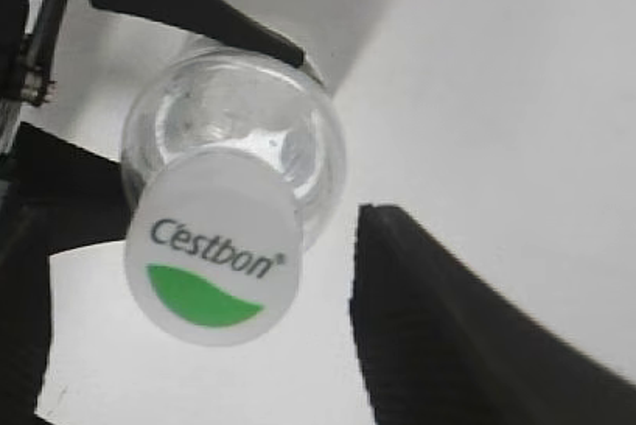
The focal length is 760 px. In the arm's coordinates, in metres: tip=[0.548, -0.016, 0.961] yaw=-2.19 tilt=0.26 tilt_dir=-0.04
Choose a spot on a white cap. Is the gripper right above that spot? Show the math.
White cap: pixel (212, 251)
Going straight down, the gripper lands at: (215, 222)
Gap right in the image ≈ -0.001 m
Gap up in the image ≈ -0.006 m
Image right, in the arm's axes = (cos(yaw), sin(yaw)) = (cos(-2.19), sin(-2.19)) = (-0.580, -0.814)
Image up, in the arm's axes = (-sin(yaw), cos(yaw)) = (0.814, -0.580)
Move = gap right × image right + gap up × image up = -0.001 × (-0.580, -0.814) + (-0.006) × (0.814, -0.580) = (-0.004, 0.004) m
Target = tip + move = (0.548, -0.016) + (-0.004, 0.004) = (0.544, -0.012) m
Distance to move = √((-0.004)² + 0.004²) = 0.006 m
Lined up (within 0.02 m)? 0.006 < 0.02, so yes
